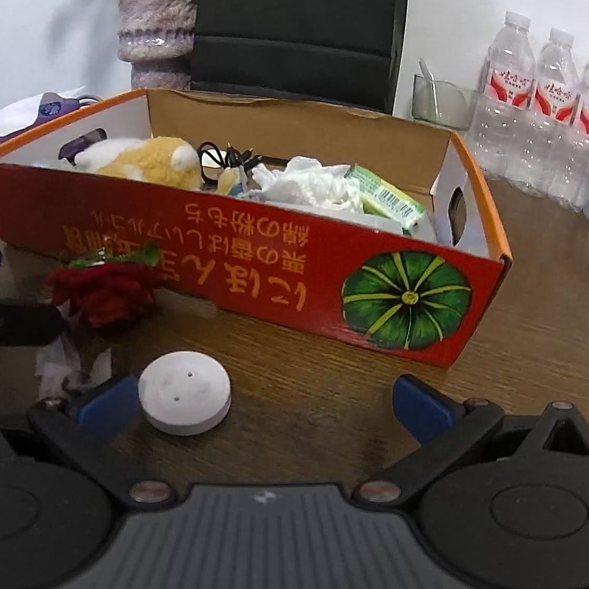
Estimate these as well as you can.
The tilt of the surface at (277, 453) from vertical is 90 degrees.
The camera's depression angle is 39 degrees.
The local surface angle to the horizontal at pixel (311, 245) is 87 degrees.
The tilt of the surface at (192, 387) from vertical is 88 degrees.
